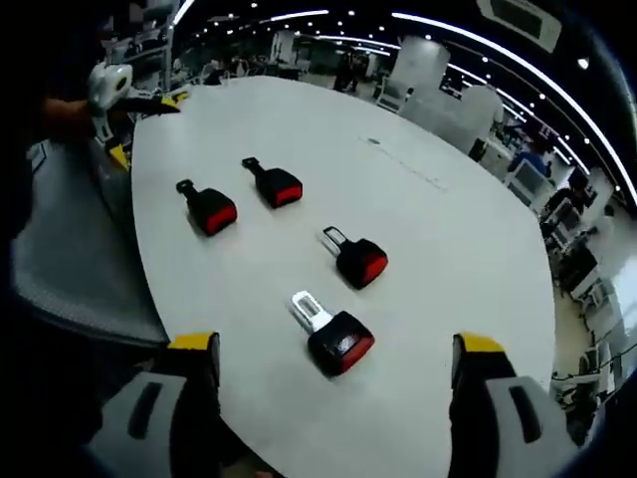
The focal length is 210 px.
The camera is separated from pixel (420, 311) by 9.1 in.
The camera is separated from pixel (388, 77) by 95.8 in.
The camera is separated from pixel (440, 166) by 22.1 in.
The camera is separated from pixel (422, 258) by 11.3 in.
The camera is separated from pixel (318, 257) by 10.0 in.
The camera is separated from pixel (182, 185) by 11.4 in.
